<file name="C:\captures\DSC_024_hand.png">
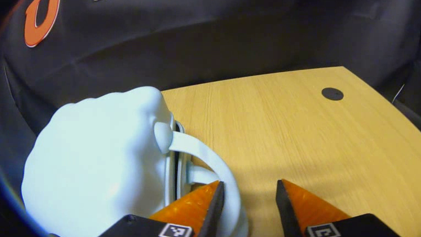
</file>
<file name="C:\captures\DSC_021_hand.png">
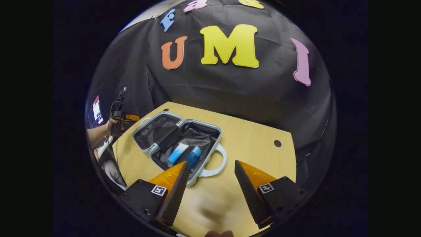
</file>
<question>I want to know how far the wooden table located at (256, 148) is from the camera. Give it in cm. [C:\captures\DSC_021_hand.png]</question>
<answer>47.7 centimetres</answer>
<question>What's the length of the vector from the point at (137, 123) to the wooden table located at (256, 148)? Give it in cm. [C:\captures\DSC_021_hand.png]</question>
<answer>76.8 centimetres</answer>
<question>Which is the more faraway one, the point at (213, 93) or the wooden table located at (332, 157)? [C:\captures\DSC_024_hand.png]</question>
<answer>the point at (213, 93)</answer>
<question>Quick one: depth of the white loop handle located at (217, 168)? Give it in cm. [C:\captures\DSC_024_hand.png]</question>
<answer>15.8 centimetres</answer>
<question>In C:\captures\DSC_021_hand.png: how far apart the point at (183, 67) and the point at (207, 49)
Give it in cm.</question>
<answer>20.8 centimetres</answer>
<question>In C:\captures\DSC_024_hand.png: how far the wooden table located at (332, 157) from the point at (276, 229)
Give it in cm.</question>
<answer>15.1 centimetres</answer>
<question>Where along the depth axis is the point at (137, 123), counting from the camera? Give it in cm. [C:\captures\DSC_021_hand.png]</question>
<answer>64.2 centimetres</answer>
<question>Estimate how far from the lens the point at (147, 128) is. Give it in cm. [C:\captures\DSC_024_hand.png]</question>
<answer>16.4 centimetres</answer>
